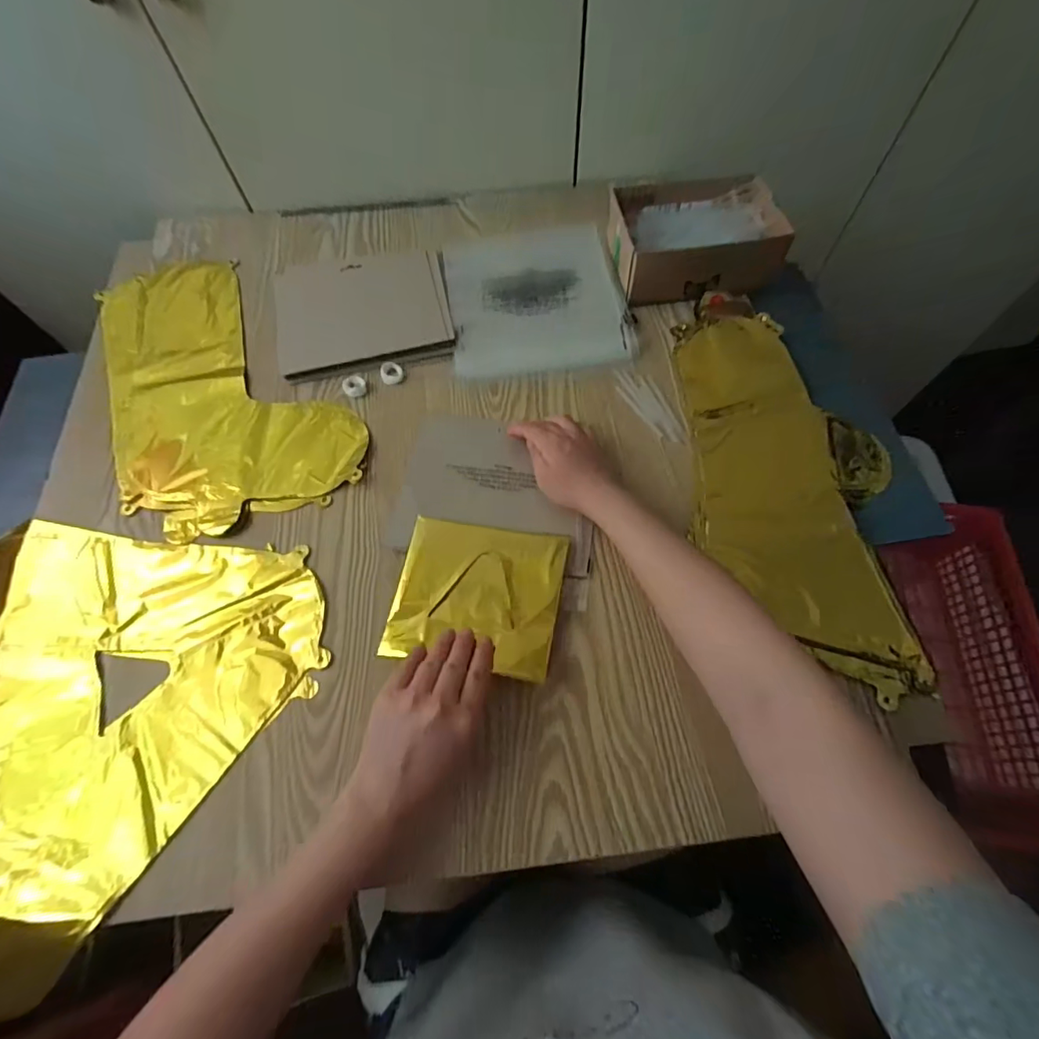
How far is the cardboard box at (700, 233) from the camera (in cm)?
58.8
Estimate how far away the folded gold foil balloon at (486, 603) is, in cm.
43.4
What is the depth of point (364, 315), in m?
0.598
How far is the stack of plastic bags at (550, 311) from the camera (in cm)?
60.3
